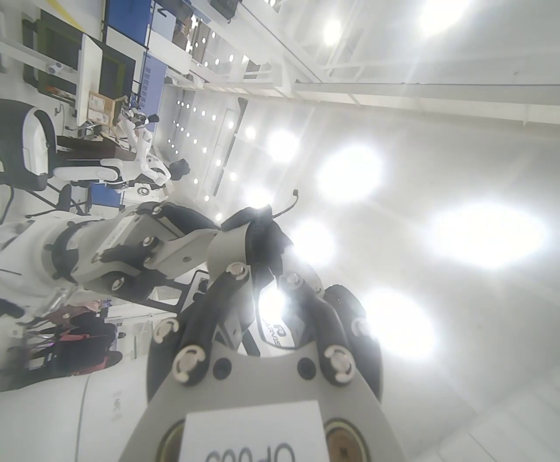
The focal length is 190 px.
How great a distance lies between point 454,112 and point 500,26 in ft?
2.631

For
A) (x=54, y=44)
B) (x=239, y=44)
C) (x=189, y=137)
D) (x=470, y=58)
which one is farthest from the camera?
(x=189, y=137)

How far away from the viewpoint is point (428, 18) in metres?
2.627

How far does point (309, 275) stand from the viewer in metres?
0.093

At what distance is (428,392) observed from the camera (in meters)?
2.552

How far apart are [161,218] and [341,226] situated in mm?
3830

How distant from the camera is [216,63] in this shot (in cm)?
596.7

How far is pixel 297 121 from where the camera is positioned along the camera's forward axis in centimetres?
465.6

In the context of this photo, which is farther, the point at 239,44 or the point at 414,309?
the point at 239,44

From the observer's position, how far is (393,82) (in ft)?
10.113

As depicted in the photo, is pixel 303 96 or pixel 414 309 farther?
pixel 303 96

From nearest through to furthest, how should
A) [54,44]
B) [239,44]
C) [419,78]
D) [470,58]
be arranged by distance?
[54,44], [470,58], [419,78], [239,44]

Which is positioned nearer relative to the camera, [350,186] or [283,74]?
[350,186]

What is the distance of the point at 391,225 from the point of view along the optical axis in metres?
3.054

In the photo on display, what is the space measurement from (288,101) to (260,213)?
5746 millimetres

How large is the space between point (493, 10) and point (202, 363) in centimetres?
408.8

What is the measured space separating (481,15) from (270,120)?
383.0 centimetres

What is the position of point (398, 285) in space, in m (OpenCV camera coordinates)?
(1.940, 0.833, 2.927)

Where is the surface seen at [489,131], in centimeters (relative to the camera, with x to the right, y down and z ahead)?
(260.2, -115.3, 230.8)

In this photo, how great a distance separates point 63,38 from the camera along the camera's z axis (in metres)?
2.057

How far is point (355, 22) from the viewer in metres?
3.465

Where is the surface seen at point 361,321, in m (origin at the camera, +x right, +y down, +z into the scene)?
(0.035, 0.035, 0.074)

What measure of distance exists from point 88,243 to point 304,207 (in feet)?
14.200
